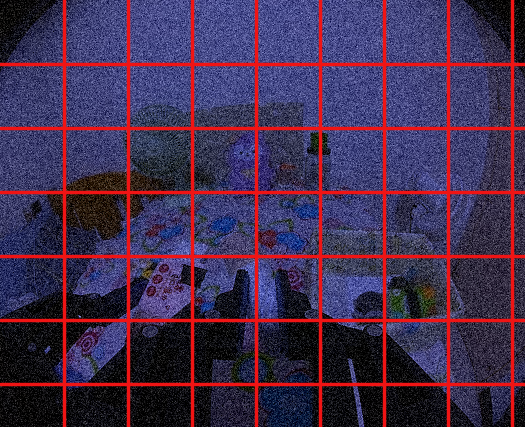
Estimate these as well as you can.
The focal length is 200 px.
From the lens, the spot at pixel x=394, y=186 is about 28 in away.
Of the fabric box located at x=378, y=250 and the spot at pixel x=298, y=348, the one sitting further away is the fabric box located at x=378, y=250.
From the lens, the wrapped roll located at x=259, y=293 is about 5 in away.
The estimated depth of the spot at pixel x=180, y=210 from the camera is 23 in.
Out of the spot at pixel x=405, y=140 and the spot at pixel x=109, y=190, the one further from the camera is the spot at pixel x=109, y=190.
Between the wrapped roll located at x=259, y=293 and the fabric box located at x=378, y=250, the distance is 9 in.
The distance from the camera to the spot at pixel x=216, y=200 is 24 in.
